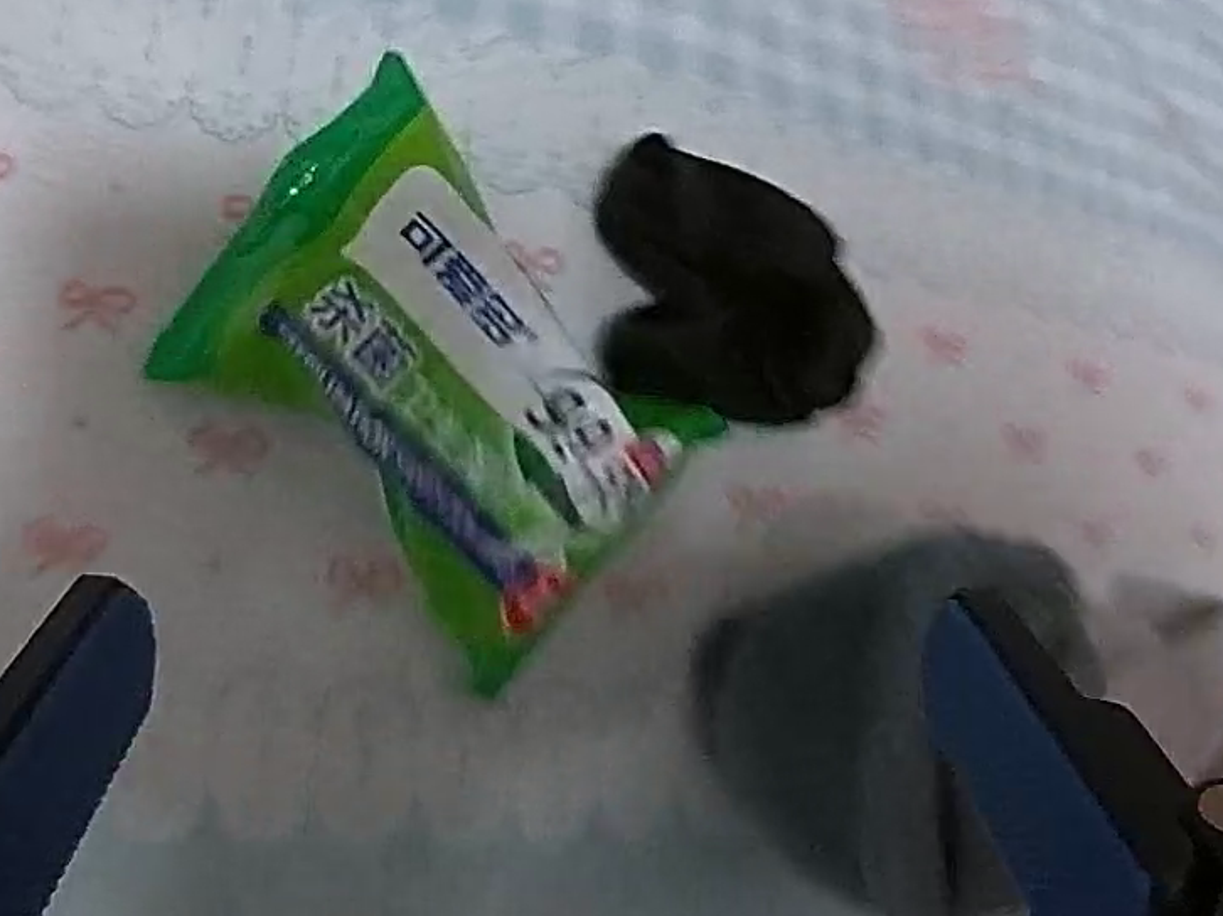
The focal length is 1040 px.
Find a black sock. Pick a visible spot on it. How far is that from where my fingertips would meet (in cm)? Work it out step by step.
Where the fingertips would meet: pixel (535, 585), depth ≈ 13.1 cm
Black sock: pixel (737, 302), depth ≈ 23.1 cm
Forward = object depth - fingertip depth = 23.1 - 13.1 = 10.0 cm
Right of the fingertips ≈ 4.5 cm
Down from the fingertips ≈ -3.8 cm
Distance = sqrt(forward^2 + right^2 + down^2) = sqrt(10.0^2 + 4.5^2 + (-3.8)^2) = 11.6 cm
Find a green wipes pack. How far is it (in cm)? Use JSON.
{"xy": [440, 376], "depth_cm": 18.2}
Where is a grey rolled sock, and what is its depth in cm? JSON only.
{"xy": [833, 731], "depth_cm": 18.5}
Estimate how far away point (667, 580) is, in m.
0.229
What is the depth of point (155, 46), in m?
0.212
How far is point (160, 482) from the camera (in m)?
0.193
